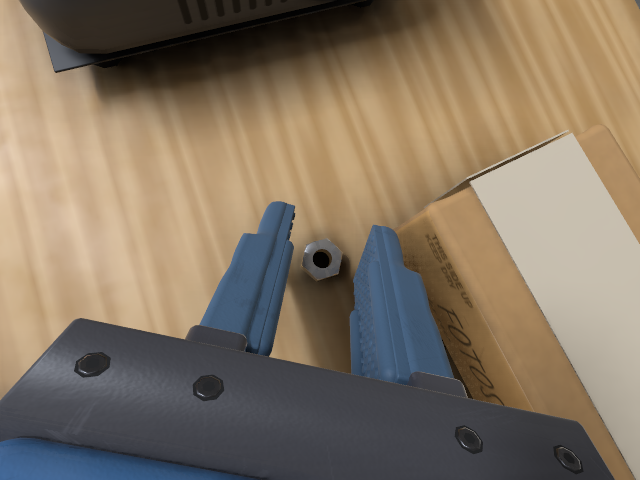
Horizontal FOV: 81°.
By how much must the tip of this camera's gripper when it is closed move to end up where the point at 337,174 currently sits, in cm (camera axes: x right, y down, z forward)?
(0.6, -3.4, 2.9)

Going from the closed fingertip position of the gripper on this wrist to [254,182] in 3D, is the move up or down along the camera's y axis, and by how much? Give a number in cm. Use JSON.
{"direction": "up", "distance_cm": 2.9}

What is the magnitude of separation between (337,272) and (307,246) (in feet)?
0.058

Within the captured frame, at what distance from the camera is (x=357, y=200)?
0.181 meters

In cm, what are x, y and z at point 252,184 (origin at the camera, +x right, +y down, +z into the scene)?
(-3.2, -2.6, 17.6)

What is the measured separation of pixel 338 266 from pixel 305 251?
16 millimetres

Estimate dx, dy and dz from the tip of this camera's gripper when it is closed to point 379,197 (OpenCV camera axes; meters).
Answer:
(0.027, -0.022, 0.029)

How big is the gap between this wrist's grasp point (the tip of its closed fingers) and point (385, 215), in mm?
43

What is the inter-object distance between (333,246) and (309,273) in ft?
0.053

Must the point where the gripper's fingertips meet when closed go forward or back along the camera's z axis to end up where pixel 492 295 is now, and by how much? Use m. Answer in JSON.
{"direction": "back", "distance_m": 0.026}

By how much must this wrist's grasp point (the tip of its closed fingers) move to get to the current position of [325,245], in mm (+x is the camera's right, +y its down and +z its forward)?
(0, 1, 13)

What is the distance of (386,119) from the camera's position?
0.626 feet

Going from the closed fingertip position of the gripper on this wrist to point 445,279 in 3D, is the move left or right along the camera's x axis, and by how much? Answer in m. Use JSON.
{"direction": "right", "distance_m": 0.045}

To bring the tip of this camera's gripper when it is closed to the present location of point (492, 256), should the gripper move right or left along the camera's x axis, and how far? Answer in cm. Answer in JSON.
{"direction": "right", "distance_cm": 5.8}

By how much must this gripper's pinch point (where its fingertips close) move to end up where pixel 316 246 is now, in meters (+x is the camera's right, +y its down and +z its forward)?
(-0.004, 0.001, 0.013)

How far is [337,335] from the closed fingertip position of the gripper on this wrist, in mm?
45

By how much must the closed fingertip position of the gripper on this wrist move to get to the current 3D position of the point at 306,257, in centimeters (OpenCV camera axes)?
(-0.9, 0.6, 1.1)

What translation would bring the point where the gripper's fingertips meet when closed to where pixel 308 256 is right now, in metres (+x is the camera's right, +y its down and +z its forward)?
(-0.008, 0.006, 0.012)

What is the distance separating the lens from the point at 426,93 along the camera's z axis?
19.6 centimetres

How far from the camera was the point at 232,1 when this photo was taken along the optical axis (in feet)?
0.508
